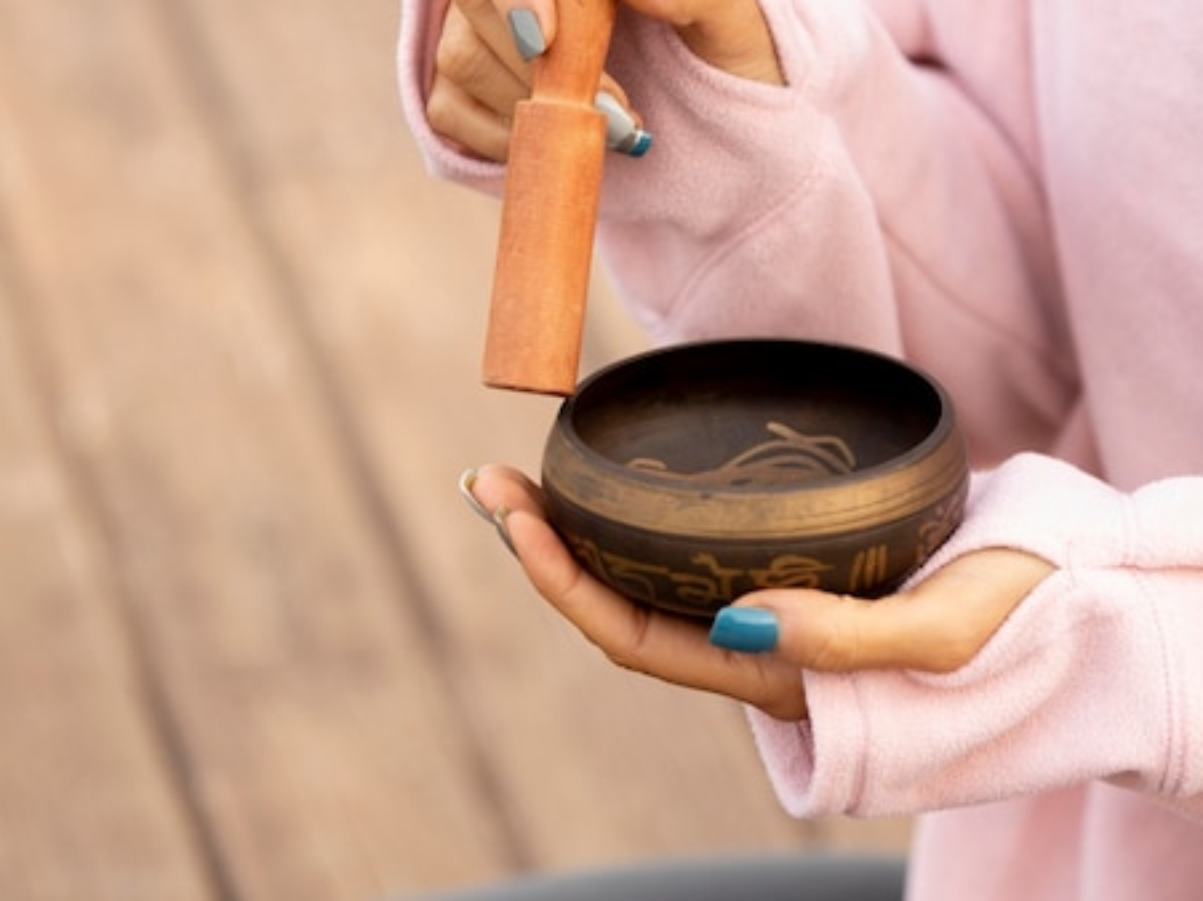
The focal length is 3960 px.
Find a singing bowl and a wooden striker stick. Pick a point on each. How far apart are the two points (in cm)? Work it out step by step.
Singing bowl: pixel (756, 470), depth: about 116.2 cm
Wooden striker stick: pixel (558, 139), depth: about 109.0 cm
Gap in the image plane: about 11.3 cm
Depth gap = 116.2 - 109.0 = 7.2 cm
Distance = sqrt(gap in the image plane^2 + depth gap^2) = sqrt(11.3^2 + 7.2^2) = 13.4 cm
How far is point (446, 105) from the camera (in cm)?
116.6
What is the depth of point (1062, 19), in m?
1.258
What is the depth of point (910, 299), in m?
1.273
